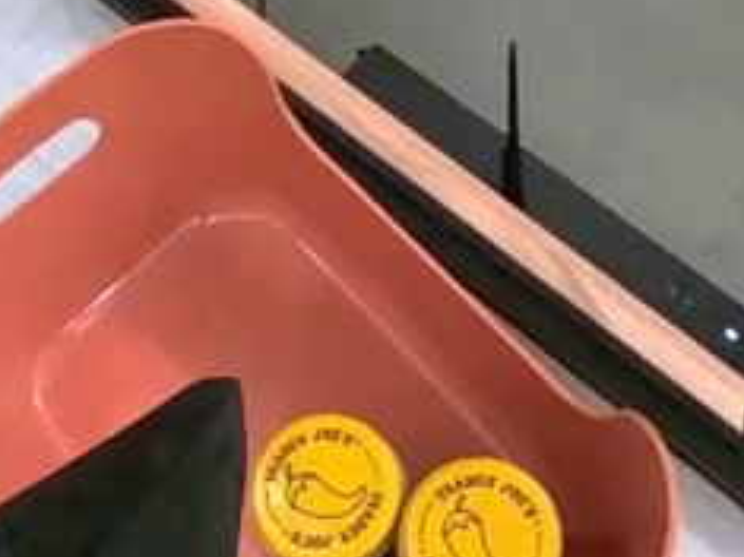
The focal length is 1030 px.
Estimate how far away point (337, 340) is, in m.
0.460
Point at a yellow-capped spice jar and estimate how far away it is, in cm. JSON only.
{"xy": [479, 526], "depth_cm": 32.8}
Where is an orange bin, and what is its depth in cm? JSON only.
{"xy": [197, 257], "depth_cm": 48.0}
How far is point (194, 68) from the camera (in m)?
0.408
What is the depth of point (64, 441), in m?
0.452
